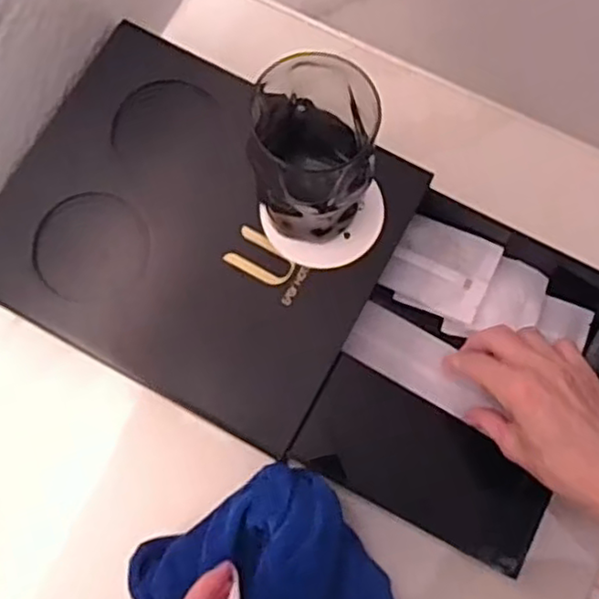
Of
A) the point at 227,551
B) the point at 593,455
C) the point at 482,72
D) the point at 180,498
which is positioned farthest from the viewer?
the point at 180,498

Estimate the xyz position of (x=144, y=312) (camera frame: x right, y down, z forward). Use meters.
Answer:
(-0.104, 0.009, 0.451)

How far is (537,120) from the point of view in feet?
1.865

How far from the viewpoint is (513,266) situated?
509 millimetres

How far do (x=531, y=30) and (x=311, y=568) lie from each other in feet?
1.318

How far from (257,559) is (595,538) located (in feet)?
0.853

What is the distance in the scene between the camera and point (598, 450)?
0.384 metres

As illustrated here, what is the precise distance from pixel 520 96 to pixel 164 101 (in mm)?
286

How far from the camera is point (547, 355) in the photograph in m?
0.429

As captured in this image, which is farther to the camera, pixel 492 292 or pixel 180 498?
pixel 180 498

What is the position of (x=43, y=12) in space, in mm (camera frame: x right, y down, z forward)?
(-164, -183, 437)

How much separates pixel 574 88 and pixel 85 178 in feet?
1.243

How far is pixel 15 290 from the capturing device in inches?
17.98

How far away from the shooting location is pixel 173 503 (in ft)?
2.547

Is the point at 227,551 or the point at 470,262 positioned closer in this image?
the point at 227,551

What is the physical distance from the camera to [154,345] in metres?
0.448

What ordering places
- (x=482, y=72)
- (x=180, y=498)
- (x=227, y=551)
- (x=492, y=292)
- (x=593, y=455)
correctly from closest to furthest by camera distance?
(x=593, y=455), (x=227, y=551), (x=492, y=292), (x=482, y=72), (x=180, y=498)

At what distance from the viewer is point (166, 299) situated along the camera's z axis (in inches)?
17.90

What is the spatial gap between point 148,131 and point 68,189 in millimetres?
71

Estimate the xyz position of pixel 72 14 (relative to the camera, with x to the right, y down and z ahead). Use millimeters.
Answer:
(-155, -194, 467)

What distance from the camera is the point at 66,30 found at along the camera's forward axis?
18.47 inches

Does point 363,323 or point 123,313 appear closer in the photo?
point 123,313

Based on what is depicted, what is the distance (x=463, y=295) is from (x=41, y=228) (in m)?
0.302
